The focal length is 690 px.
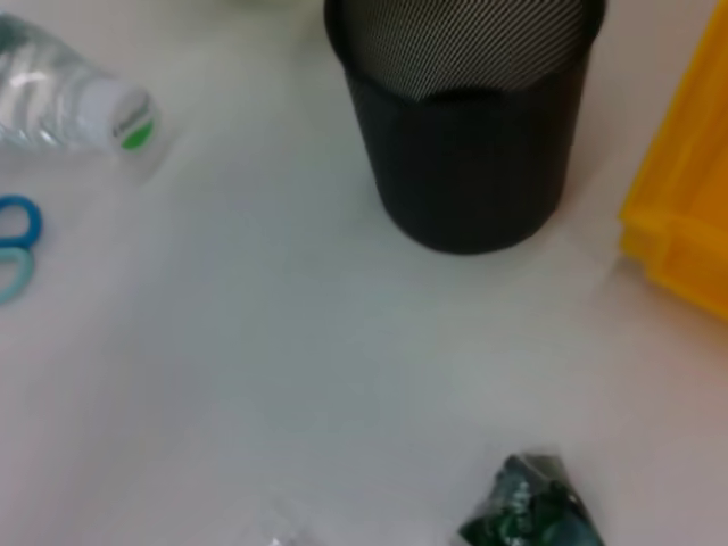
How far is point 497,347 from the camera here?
26.2cm

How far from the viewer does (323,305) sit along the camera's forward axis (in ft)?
0.916

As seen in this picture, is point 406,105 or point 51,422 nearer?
point 406,105

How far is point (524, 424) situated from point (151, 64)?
0.249 m

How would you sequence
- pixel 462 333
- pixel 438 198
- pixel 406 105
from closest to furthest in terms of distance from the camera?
pixel 406 105 < pixel 438 198 < pixel 462 333

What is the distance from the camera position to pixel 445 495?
0.798 ft

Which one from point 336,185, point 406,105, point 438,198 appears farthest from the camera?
point 336,185

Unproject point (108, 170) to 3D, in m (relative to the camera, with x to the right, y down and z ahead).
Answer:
(-0.123, -0.049, 0.324)

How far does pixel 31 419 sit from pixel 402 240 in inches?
6.52

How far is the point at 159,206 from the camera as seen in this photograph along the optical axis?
0.311 meters

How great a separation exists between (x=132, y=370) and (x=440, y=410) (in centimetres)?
12.5

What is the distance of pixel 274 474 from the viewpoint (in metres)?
0.255

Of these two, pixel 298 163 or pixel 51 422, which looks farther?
pixel 298 163

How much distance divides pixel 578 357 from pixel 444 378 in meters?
0.050

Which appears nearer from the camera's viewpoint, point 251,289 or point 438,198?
point 438,198

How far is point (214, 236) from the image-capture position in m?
0.300

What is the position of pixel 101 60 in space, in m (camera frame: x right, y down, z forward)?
(-0.137, -0.108, 0.352)

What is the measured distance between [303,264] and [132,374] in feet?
0.267

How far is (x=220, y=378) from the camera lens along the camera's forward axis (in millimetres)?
273

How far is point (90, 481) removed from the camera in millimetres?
264

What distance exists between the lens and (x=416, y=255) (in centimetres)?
28.2

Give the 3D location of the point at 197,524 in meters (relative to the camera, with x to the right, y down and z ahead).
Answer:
(-0.063, 0.091, 0.252)

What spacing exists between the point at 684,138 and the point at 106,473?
9.20 inches
